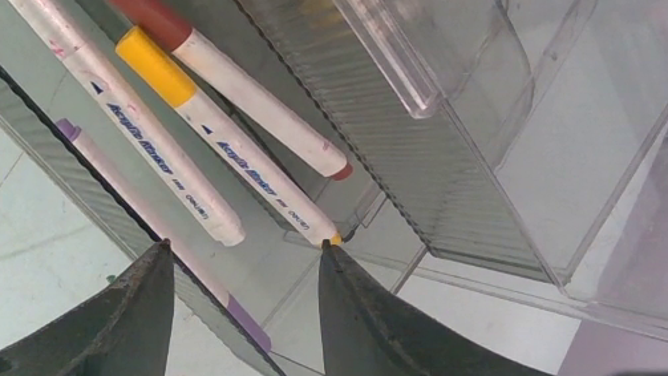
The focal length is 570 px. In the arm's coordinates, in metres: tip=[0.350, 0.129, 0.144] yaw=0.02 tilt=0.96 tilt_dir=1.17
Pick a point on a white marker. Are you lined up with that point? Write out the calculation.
White marker: at (92, 69)
Where the gripper would land if lowered straight down: (101, 214)
Gap right in the image ≈ -0.024 m
Gap up in the image ≈ 0.053 m
Image right, in the arm's axes = (cos(yaw), sin(yaw)) = (cos(0.02), sin(0.02)) = (1.000, 0.020)
Image up, in the arm's axes = (-sin(yaw), cos(yaw)) = (-0.020, 1.000)
Move = gap right * image right + gap up * image up = -0.024 * (1.000, 0.020) + 0.053 * (-0.020, 1.000) = (-0.025, 0.053) m
Target = tip + move = (0.350, 0.129) + (-0.025, 0.053) = (0.325, 0.182) m
Distance to move = sqrt((-0.025)^2 + 0.053^2) = 0.059 m
Lined up (within 0.02 m)? 0.059 >= 0.02, so no
